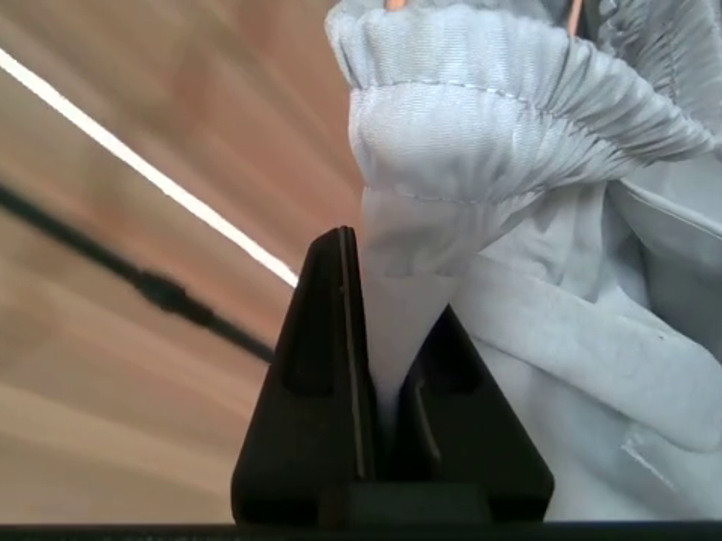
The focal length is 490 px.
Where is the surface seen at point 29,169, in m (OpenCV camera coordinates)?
(-0.450, -0.138, 0.624)

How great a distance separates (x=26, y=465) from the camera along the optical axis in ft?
2.524

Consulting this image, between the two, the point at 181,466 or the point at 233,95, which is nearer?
the point at 233,95

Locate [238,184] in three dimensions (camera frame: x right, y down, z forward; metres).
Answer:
(-0.208, -0.146, 0.808)

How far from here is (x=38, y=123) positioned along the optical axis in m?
0.609

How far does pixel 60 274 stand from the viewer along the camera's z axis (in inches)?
27.33

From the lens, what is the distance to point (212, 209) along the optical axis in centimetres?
79.6

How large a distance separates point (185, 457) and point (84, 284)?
43.7cm

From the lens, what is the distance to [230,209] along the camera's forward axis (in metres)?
0.817

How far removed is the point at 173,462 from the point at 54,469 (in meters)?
0.217

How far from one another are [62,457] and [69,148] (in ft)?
1.755

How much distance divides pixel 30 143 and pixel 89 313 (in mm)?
270

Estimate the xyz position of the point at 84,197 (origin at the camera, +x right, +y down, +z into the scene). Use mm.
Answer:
(-402, -107, 678)

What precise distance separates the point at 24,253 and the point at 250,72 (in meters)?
0.428

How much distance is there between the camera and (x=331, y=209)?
3.100ft

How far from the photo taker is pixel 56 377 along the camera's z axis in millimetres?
745

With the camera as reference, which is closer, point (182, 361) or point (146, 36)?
point (146, 36)

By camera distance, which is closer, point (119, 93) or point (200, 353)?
point (119, 93)

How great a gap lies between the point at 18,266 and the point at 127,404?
31.5 centimetres

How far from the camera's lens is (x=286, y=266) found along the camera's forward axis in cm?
93.2

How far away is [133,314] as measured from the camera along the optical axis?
2.576 ft
